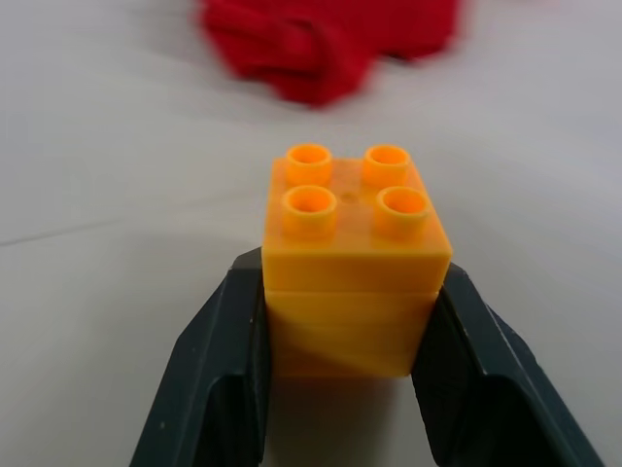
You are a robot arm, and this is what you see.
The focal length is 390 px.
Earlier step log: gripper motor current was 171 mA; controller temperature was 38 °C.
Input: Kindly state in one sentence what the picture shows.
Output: The picture shows a dark two-fingered gripper holding orange toy bricks above a pale surface, with a crumpled red item behind them.
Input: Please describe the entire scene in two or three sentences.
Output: Two dark gripper fingers hold orange toy building blocks that appear to be stacked, with four hollow round studs on top. Beneath them is a plain pale grey surface with a thin dark line at the left. A crumpled red item, which looks like cloth, lies out of focus in the background.
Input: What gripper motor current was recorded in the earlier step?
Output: It was 171 mA.
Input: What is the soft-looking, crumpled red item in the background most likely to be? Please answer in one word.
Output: Cloth
Input: camera to the spot at pixel column 258, row 291 distance pls
I need it in centimetres. Number only.
Output: 6.9
Input: Find out if the spot at pixel column 189, row 348 is farther than 2.5 cm from the camera
Write 1 for yes and 0 for no.
Output: 1
